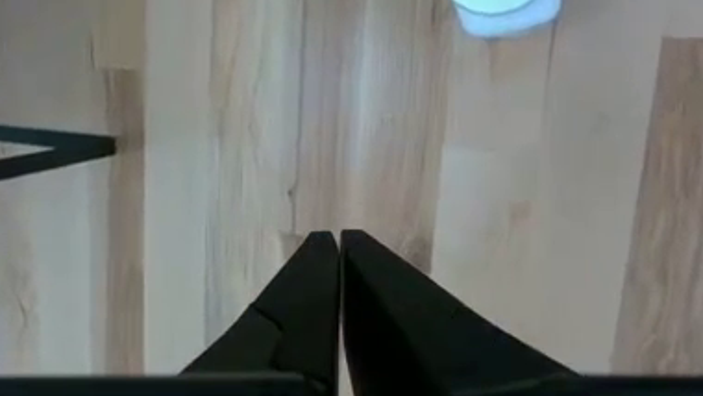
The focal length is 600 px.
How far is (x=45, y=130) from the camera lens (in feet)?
1.208

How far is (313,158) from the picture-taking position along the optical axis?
322 mm

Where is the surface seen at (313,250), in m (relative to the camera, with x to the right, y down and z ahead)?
(-0.006, 0.008, 0.097)

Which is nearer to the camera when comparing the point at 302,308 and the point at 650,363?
the point at 302,308

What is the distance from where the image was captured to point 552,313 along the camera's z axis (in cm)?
30.7

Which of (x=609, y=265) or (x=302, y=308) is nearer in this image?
(x=302, y=308)

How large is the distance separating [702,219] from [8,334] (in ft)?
1.420

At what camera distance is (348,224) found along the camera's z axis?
1.068ft

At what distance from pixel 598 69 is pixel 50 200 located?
331mm

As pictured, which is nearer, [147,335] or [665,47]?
[665,47]

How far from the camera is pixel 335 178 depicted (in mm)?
321

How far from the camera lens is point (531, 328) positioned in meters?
0.311

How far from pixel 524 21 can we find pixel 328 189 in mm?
143

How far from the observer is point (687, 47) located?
0.266m

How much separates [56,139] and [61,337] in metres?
0.140

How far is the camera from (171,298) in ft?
1.207

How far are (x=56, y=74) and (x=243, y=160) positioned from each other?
0.140 m

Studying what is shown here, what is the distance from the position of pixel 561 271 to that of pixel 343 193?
0.112m

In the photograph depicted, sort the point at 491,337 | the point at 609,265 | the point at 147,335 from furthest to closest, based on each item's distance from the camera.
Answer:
the point at 147,335 → the point at 609,265 → the point at 491,337

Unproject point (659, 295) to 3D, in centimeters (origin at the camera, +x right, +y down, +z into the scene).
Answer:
(13.8, 4.3, 29.2)

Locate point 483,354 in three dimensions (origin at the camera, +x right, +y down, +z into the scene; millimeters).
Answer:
(13, 16, 65)

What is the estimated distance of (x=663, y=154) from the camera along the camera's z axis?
10.93 inches

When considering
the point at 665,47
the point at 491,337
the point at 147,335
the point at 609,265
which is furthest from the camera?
the point at 147,335
